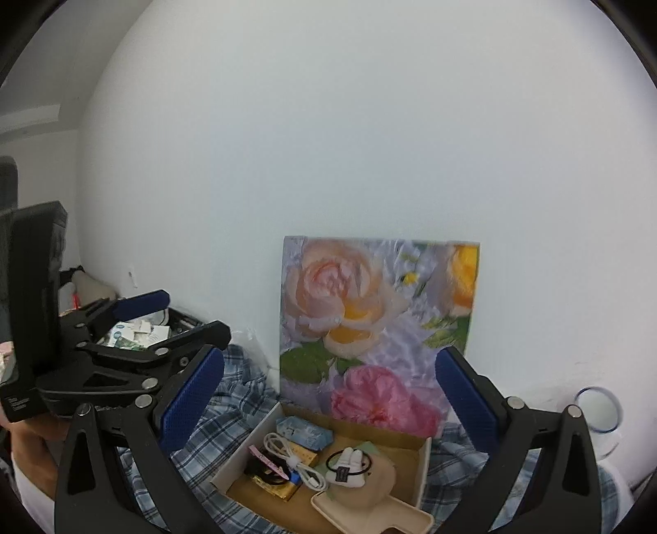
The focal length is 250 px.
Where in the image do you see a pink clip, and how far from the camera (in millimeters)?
(266, 460), 257 millimeters

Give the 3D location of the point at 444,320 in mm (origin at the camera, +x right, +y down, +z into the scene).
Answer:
(146, 57, 290)

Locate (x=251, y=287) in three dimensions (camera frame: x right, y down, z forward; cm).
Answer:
(-15.3, 2.6, 48.6)

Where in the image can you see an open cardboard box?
(422, 463)

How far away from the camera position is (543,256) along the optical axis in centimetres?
24.6

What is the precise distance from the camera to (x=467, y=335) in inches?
10.87

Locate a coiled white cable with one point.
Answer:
(293, 456)

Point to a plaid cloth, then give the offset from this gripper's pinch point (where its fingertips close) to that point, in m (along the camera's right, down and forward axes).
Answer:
(234, 394), offset (-0.164, 0.173, 0.254)

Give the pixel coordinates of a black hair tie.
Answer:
[349,462]

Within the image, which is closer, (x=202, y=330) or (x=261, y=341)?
(x=202, y=330)

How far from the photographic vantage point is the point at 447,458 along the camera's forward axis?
24.9 centimetres

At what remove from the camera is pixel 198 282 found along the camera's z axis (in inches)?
22.57

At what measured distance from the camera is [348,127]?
0.32 meters

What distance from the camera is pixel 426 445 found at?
257mm

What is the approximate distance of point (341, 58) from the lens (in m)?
0.29

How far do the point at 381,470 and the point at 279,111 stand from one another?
0.55 m

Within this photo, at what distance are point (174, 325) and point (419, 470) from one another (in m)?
0.62

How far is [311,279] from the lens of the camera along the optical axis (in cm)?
38.5

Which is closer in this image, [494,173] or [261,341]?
[494,173]

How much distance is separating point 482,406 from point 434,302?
246 millimetres

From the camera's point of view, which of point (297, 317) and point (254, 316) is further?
point (254, 316)

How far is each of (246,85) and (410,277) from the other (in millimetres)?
462
